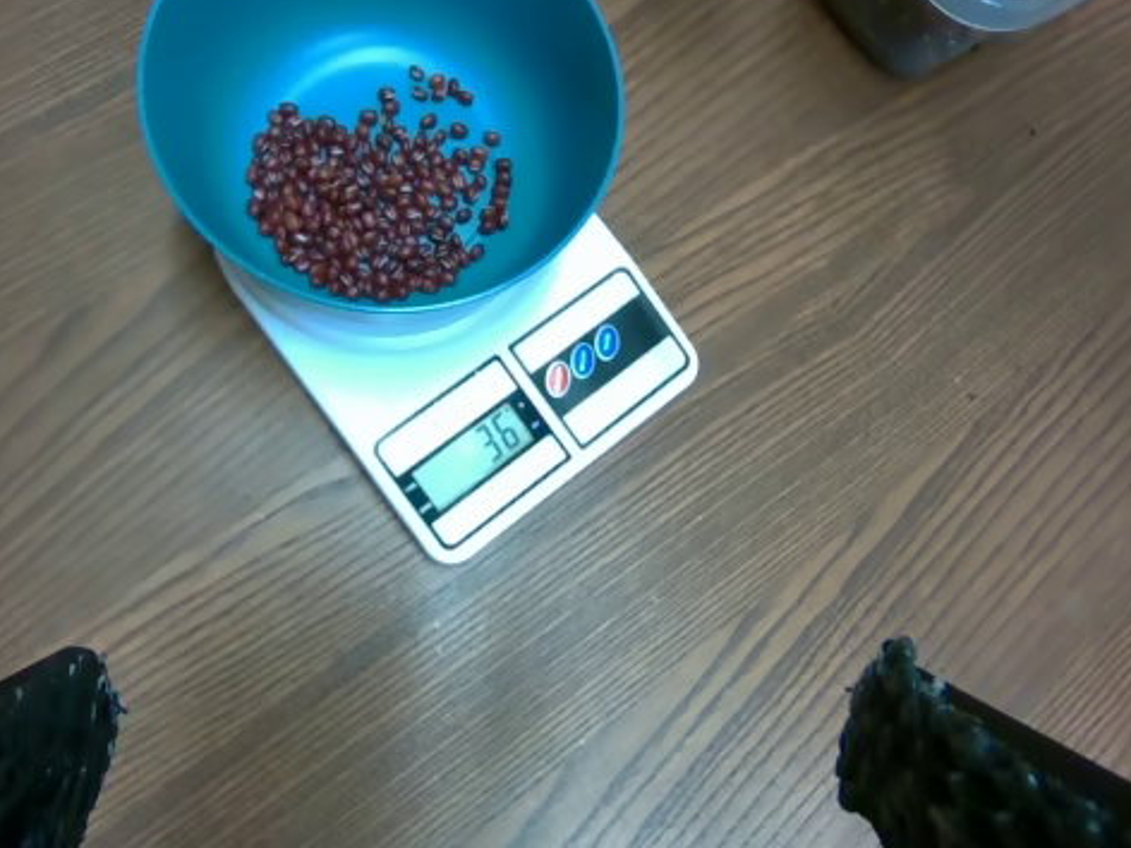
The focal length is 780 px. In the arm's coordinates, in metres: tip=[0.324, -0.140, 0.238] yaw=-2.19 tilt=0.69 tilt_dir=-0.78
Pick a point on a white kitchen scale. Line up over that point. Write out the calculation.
White kitchen scale: at (478, 396)
Going straight down, the gripper lands at: (416, 625)
Error right in the image ≈ 0.022 m
Error up in the image ≈ 0.095 m
Image right, in the arm's axes = (cos(yaw), sin(yaw)) = (cos(-2.19), sin(-2.19)) = (-0.580, -0.814)
Image up, in the arm's axes = (-sin(yaw), cos(yaw)) = (0.814, -0.580)
Move = error right × image right + error up × image up = 0.022 × (-0.580, -0.814) + 0.095 × (0.814, -0.580) = (0.065, -0.073) m
Goal = tip + move = (0.324, -0.140) + (0.065, -0.073) = (0.389, -0.213) m
Length of the move = √(0.065² + (-0.073)²) = 0.098 m
Lined up before the move (within 0.02 m)? 0.098 ≥ 0.02, so no
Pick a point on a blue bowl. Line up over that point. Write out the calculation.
Blue bowl: at (248, 49)
Going straight down, the gripper lands at: (416, 625)
Error right in the image ≈ -0.076 m
Error up in the image ≈ 0.221 m
Image right, in the arm's axes = (cos(yaw), sin(yaw)) = (cos(-2.19), sin(-2.19)) = (-0.580, -0.814)
Image up, in the arm's axes = (-sin(yaw), cos(yaw)) = (0.814, -0.580)
Move = error right × image right + error up × image up = -0.076 × (-0.580, -0.814) + 0.221 × (0.814, -0.580) = (0.224, -0.066) m
Goal = tip + move = (0.324, -0.140) + (0.224, -0.066) = (0.548, -0.206) m
Length of the move = √(0.224² + (-0.066)²) = 0.234 m
Lined up before the move (within 0.02 m)? 0.234 ≥ 0.02, so no
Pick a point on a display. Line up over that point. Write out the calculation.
Display: at (461, 465)
Going straight down, the gripper lands at: (416, 625)
Error right in the image ≈ 0.016 m
Error up in the image ≈ 0.065 m
Image right, in the arm's axes = (cos(yaw), sin(yaw)) = (cos(-2.19), sin(-2.19)) = (-0.580, -0.814)
Image up, in the arm's axes = (-sin(yaw), cos(yaw)) = (0.814, -0.580)
Move = error right × image right + error up × image up = 0.016 × (-0.580, -0.814) + 0.065 × (0.814, -0.580) = (0.044, -0.051) m
Goal = tip + move = (0.324, -0.140) + (0.044, -0.051) = (0.368, -0.191) m
Length of the move = √(0.044² + (-0.051)²) = 0.067 m
Lined up before the move (within 0.02 m)? 0.067 ≥ 0.02, so no
